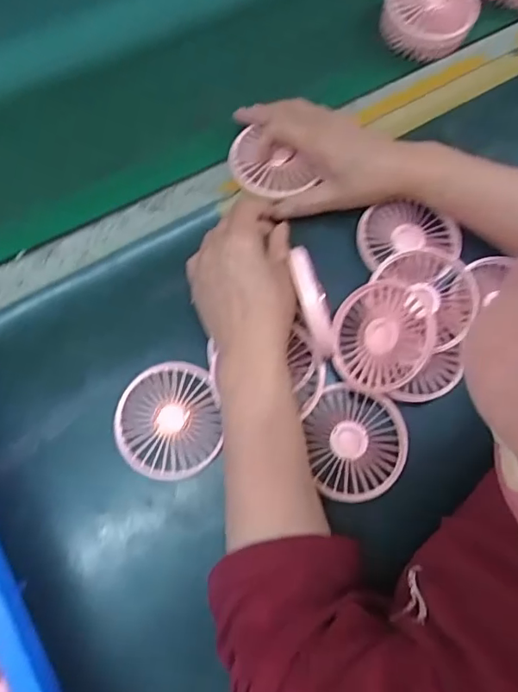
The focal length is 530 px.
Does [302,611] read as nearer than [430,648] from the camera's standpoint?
No

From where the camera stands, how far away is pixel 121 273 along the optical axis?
1.438ft

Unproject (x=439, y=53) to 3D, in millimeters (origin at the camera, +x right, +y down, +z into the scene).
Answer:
(182, -298, 514)

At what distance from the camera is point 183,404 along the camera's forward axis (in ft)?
1.392

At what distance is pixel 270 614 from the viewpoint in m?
0.329

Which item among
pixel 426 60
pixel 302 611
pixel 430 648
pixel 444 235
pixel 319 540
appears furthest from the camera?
pixel 426 60

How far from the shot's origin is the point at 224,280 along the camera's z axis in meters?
0.380

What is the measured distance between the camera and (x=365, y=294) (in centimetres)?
44.1

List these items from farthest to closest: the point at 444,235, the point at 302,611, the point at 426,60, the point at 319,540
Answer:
the point at 426,60, the point at 444,235, the point at 319,540, the point at 302,611

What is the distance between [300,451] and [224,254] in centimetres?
15.5

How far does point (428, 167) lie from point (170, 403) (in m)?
0.291

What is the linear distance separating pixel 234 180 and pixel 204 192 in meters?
0.030

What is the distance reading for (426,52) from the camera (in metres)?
0.514

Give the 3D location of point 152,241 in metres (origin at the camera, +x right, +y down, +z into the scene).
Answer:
(-0.090, -0.090, 0.442)

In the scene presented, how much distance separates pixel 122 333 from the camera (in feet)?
1.454

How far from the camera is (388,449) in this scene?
427 millimetres

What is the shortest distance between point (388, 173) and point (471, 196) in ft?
0.251

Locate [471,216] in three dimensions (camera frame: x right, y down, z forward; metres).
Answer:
(0.184, -0.114, 0.451)

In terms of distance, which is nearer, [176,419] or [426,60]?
[176,419]

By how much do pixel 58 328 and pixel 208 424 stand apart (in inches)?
5.83

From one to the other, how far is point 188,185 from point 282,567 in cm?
32.6

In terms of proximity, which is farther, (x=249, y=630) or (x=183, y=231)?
(x=183, y=231)

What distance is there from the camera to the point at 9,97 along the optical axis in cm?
55.4
